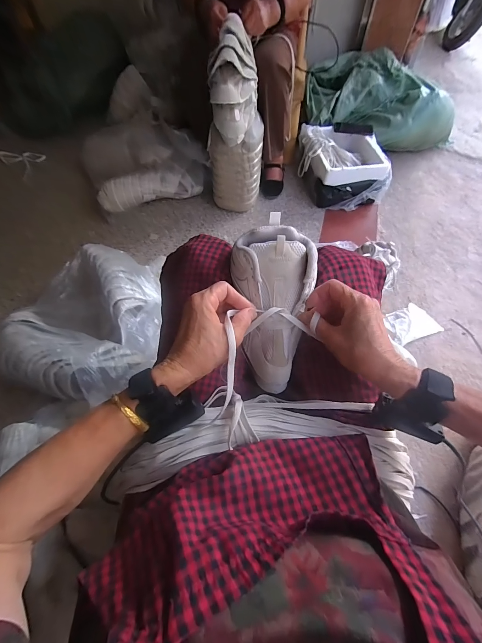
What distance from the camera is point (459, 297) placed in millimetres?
1001

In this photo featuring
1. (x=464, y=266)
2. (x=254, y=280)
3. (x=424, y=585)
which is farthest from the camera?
(x=464, y=266)

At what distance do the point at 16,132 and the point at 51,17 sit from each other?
2.606ft

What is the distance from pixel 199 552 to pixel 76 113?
186.7cm

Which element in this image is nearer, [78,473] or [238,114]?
[78,473]

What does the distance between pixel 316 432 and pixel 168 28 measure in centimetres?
176.2

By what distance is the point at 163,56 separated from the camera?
51.73 inches

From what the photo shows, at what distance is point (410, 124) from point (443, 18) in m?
0.727

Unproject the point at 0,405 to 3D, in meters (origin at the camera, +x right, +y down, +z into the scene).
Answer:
(-0.652, 0.227, 0.760)

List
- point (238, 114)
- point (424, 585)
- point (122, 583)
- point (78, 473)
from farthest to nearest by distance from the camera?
point (238, 114) → point (78, 473) → point (122, 583) → point (424, 585)

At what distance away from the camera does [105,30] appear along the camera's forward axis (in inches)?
52.37

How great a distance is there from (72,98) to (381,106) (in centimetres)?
147.5

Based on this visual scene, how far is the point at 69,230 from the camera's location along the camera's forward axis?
3.763 feet

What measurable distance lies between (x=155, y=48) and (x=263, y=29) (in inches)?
31.11

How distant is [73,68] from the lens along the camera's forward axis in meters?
1.382

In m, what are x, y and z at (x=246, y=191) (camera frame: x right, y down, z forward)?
(0.021, -0.502, 1.080)

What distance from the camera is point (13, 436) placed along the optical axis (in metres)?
0.545

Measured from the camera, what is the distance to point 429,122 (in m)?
1.181

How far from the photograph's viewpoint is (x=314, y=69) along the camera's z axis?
1.341m

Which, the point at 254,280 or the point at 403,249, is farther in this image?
the point at 403,249

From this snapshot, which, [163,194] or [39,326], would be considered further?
[163,194]

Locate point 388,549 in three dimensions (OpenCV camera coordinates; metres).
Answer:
(0.107, 0.165, 0.203)

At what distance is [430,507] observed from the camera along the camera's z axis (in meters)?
0.653
